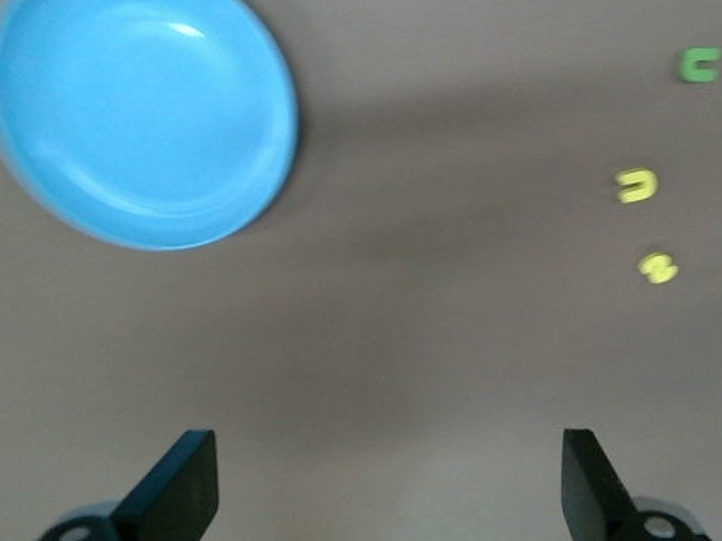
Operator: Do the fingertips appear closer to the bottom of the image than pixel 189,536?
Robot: no
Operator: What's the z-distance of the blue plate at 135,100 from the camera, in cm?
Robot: 39.8 centimeters
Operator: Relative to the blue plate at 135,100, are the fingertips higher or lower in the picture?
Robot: lower
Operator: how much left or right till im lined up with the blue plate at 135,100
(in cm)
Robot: 19.0 centimeters left
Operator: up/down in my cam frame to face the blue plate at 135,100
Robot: up
